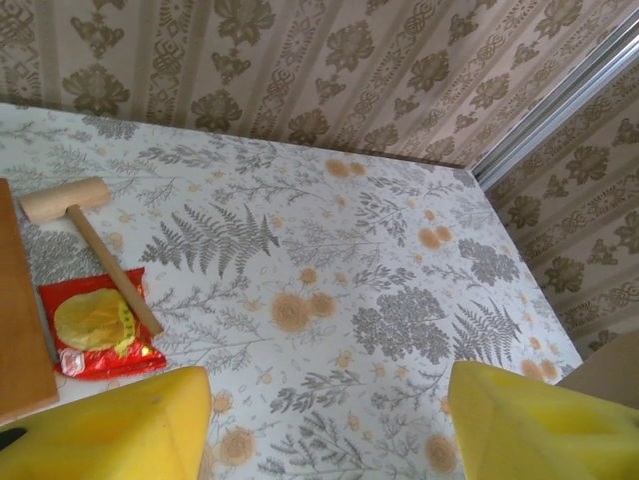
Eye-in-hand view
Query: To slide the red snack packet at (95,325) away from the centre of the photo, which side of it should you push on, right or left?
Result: Right.
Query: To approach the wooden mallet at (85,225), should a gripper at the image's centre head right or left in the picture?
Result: Left.
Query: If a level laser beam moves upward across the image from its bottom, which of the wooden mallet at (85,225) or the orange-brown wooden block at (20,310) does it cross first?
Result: The orange-brown wooden block.
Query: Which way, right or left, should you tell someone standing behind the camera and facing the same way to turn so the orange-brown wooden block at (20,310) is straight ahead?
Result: Left.
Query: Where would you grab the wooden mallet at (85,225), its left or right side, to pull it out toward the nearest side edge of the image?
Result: Left.
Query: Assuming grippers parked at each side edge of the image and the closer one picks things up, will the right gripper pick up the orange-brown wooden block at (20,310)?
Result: No.
